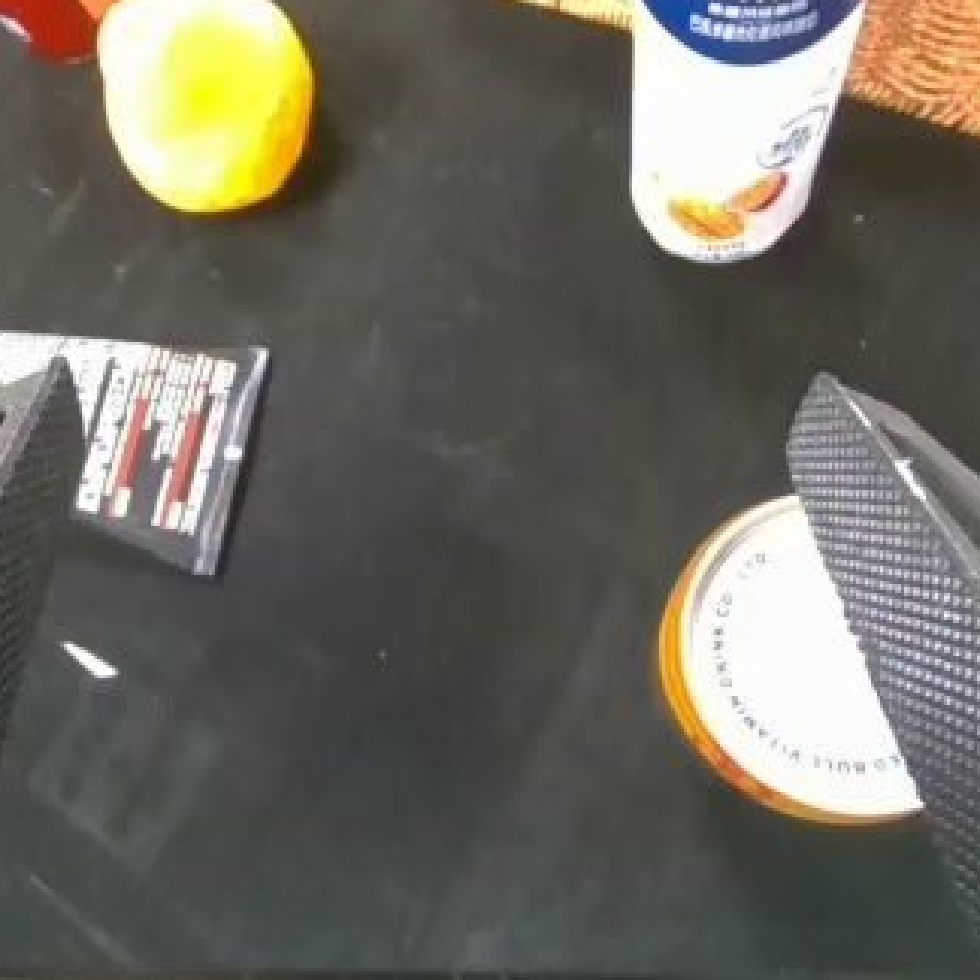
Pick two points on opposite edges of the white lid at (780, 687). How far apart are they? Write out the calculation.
Actual span ≈ 5.2 cm
Edges: (720, 536), (830, 811)
Apparent span = √((830 − 720)² + (811 − 536)²) = 296 px
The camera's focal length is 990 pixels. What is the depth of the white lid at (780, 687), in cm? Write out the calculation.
Distance from the camera = focal length × actual span / apparent span = 990 × 5.2 / 296 = 17.4 cm
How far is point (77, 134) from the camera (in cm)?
37.4
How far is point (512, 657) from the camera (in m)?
0.279
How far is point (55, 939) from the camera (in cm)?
29.6
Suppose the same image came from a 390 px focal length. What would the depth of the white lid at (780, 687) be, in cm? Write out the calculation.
Distance from the camera = focal length × actual span / apparent span = 390 × 5.2 / 296 = 6.9 cm
